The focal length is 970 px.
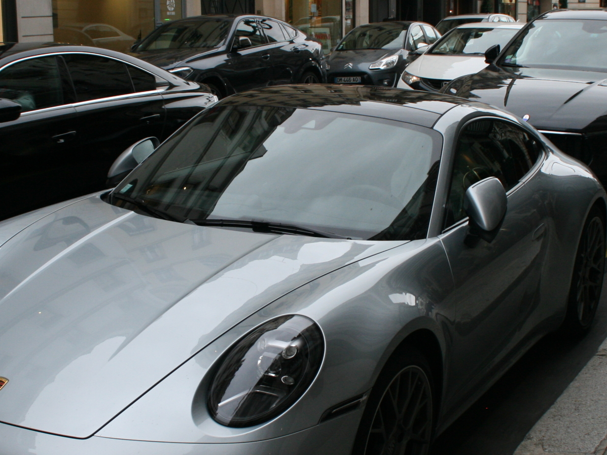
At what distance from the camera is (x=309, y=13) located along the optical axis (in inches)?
1063

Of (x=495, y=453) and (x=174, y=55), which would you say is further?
(x=174, y=55)

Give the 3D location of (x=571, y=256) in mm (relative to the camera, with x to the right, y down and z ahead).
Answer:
(1297, 141, 4670)

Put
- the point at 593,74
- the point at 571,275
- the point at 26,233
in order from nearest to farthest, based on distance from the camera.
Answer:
the point at 26,233 → the point at 571,275 → the point at 593,74

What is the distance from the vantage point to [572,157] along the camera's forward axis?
20.3ft

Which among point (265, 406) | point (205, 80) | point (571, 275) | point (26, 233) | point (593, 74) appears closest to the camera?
point (265, 406)

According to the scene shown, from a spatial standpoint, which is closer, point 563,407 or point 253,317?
point 253,317

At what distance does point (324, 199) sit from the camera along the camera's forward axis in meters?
3.60

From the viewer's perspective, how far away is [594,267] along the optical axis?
5132 millimetres

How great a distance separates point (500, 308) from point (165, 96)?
4565mm

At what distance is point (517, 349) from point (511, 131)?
41.7 inches

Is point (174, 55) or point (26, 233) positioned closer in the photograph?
point (26, 233)

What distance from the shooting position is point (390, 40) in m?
17.8

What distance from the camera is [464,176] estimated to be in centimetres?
382

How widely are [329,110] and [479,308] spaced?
109 centimetres

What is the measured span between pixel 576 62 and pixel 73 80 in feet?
13.5

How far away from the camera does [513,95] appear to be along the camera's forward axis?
7.28 meters

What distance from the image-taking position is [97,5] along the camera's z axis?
63.7 feet

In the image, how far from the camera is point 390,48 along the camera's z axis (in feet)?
57.5

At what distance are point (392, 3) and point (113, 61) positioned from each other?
2514 centimetres

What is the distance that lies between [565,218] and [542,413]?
1005 mm

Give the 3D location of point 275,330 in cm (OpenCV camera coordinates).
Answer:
(-8, 29, 273)

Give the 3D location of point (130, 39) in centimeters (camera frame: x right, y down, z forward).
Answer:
(-360, -392, 2009)
